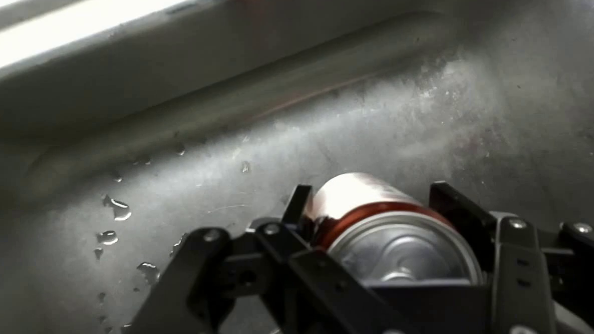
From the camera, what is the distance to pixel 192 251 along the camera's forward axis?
0.111m

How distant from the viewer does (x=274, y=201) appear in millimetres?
256

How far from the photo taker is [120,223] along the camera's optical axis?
0.253 metres

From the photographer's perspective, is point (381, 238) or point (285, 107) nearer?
point (381, 238)

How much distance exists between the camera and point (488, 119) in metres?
0.257

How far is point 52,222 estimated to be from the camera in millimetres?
247

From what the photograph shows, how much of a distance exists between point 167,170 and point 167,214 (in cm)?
3.0

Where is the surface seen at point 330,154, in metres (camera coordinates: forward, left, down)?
(0.258, -0.024, -0.008)

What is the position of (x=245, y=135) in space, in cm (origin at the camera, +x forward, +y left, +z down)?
(25.7, 3.6, -2.2)

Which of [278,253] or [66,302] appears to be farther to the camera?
[66,302]

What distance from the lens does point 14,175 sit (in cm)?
23.0

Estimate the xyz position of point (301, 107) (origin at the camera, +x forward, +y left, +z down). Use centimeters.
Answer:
(25.9, -0.3, -4.2)

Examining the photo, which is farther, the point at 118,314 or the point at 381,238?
the point at 118,314

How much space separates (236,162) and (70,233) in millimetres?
120

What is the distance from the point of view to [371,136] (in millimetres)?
258

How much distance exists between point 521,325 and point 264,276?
7.2 centimetres

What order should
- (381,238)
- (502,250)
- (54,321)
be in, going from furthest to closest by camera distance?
(54,321)
(381,238)
(502,250)

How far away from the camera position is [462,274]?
12.1 centimetres

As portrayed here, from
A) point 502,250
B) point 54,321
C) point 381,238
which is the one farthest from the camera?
point 54,321

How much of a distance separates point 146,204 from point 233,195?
0.195 feet

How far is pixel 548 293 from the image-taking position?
0.082m

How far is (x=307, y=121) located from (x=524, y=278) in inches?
7.33
